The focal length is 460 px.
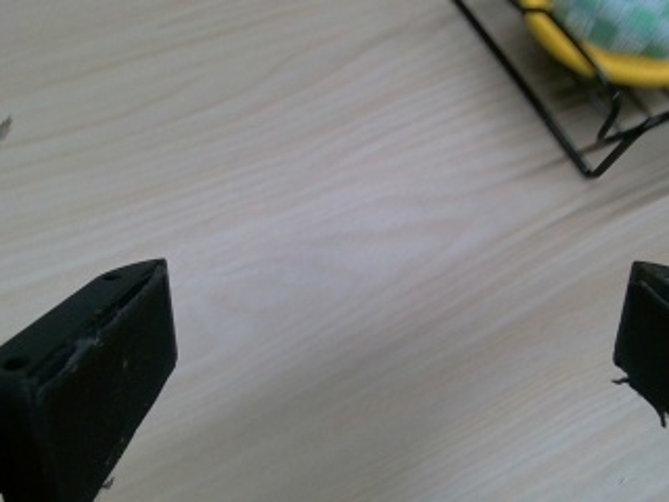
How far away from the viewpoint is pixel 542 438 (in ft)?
0.590

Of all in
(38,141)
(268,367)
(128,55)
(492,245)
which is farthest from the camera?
(128,55)

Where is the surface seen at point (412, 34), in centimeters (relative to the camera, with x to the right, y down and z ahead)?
(4.7, -12.9, 26.7)

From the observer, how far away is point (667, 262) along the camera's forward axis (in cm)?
20.9

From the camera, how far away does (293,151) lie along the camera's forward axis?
9.22 inches

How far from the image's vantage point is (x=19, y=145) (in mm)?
237

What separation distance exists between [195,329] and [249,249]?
43 millimetres

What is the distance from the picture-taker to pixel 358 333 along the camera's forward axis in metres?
0.197

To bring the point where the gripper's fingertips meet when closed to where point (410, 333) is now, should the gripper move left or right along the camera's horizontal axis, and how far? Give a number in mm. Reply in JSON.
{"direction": "right", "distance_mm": 19}

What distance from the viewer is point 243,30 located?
26.8 cm

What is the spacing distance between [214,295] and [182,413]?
0.050 meters

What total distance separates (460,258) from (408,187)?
0.044 meters

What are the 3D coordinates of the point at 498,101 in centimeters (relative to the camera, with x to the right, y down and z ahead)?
(9.1, -8.3, 24.7)

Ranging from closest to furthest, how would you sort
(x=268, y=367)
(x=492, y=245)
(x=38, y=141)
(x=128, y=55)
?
(x=268, y=367) < (x=492, y=245) < (x=38, y=141) < (x=128, y=55)

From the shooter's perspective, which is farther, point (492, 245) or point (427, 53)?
point (427, 53)

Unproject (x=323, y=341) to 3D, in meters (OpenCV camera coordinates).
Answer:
(-0.005, 0.039, 0.196)

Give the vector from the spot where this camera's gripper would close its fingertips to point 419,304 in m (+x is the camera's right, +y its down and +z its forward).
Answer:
(0.024, 0.016, 0.089)

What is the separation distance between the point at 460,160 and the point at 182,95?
6.02 inches

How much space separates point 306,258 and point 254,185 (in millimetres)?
47

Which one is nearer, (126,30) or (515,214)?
(515,214)

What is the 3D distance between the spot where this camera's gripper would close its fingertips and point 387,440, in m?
0.096

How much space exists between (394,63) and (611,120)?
4.66 inches

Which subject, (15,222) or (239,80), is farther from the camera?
(239,80)

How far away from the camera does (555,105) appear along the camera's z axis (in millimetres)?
246

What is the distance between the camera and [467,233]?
0.216 m

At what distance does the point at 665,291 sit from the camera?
75 mm

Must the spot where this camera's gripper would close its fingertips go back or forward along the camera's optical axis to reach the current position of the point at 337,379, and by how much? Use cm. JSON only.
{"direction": "forward", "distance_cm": 7.6}
